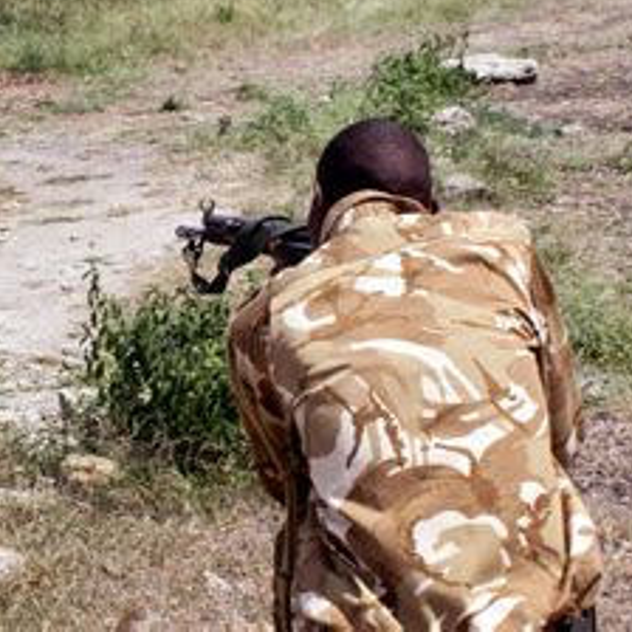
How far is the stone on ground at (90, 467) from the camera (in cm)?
514.5
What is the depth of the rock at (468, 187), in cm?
877.0
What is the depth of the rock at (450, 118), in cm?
1053.1
